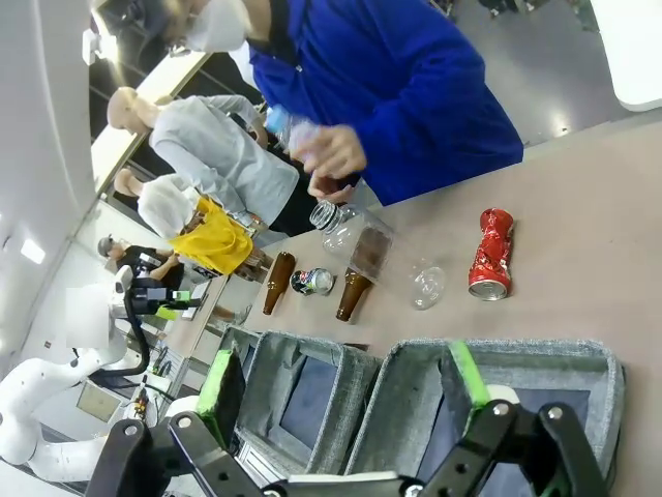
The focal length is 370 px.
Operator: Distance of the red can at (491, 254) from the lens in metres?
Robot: 0.464m.
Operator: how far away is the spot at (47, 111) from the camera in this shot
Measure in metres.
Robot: About 2.551m from the camera.
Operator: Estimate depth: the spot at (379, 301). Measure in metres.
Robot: I'd say 0.684m.
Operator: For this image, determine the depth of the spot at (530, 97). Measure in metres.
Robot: Somewhere near 1.928m.
